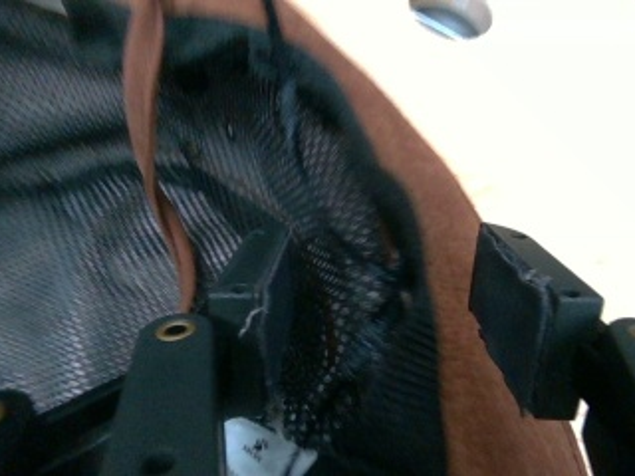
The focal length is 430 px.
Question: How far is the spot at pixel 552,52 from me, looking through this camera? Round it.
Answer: ~9 inches

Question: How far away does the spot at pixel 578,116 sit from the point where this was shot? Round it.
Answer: ~9 inches

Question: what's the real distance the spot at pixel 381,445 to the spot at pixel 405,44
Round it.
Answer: ~8 inches

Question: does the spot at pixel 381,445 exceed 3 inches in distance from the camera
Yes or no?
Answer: Yes

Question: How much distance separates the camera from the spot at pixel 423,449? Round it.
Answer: ~5 inches

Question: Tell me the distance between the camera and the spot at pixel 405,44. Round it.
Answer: ~9 inches

